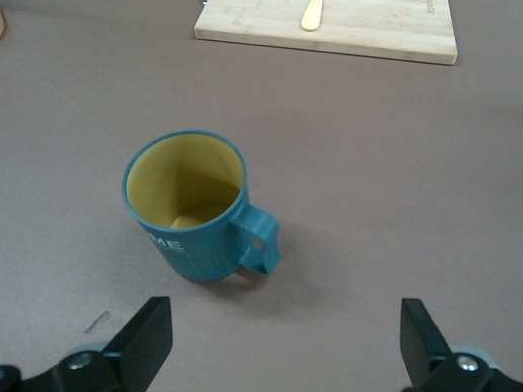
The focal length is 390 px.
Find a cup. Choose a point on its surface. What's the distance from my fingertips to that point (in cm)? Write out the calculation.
Where the fingertips would meet: pixel (286, 320), depth: about 16.4 cm
Cup: pixel (185, 193), depth: about 33.0 cm
Forward = object depth - fingertip depth = 33.0 - 16.4 = 16.6 cm
Right of the fingertips: about -9.6 cm
Down from the fingertips: about -4.5 cm
Total distance = sqrt(forward^2 + right^2 + down^2) = sqrt(16.6^2 + (-9.6)^2 + (-4.5)^2) = 19.7 cm
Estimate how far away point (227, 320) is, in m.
0.30
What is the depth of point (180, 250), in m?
0.26
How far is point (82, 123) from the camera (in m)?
0.41
